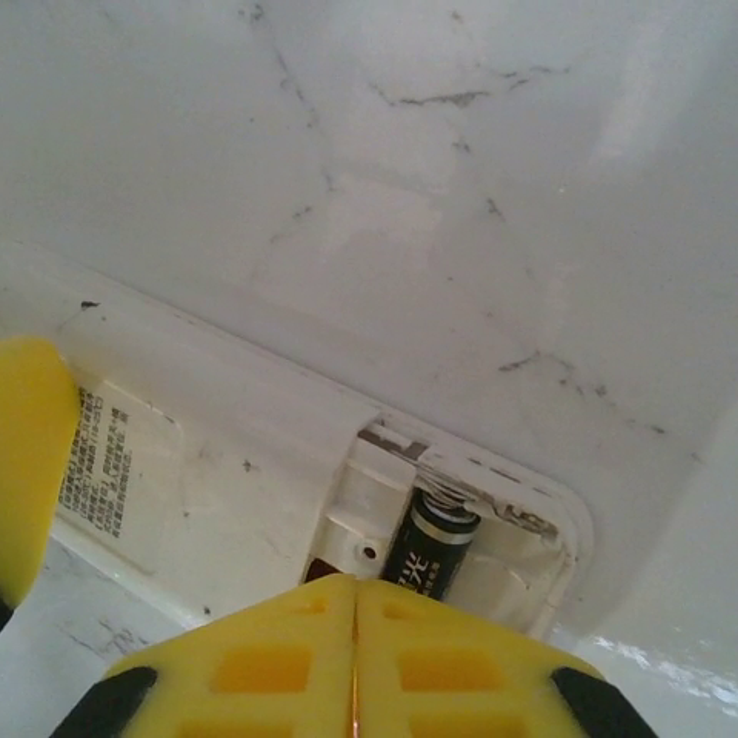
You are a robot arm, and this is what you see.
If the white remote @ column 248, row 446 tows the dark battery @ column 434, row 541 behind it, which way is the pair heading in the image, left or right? left
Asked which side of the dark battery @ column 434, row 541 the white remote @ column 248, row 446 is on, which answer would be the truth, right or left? left
